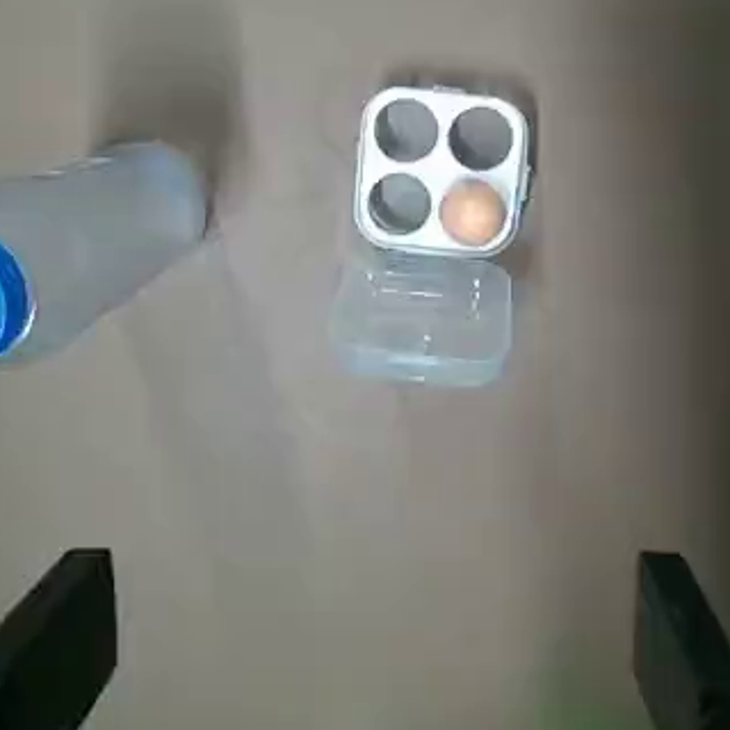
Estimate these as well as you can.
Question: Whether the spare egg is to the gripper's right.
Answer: Yes

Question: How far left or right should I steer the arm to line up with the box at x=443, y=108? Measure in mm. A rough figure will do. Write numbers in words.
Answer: Right by eleven millimetres

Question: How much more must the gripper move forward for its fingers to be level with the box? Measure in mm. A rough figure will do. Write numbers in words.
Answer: Four hundred eleven millimetres

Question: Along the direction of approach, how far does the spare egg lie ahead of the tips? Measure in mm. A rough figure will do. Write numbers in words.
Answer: Four hundred one millimetres

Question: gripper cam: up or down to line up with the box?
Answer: Up

